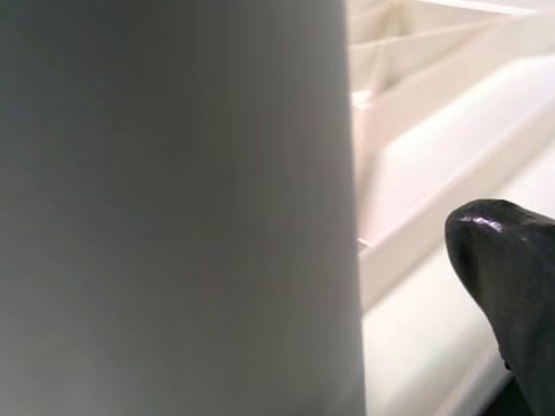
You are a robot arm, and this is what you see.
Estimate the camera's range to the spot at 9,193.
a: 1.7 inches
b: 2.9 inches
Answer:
a
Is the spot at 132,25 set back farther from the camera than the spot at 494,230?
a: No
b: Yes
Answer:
a
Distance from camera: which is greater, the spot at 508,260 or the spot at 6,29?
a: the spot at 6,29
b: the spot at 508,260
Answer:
b
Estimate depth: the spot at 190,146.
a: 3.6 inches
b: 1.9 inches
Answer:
b
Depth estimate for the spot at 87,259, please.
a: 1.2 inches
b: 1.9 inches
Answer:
b
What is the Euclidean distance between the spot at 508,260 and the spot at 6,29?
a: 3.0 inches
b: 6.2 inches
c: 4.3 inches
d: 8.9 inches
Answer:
a
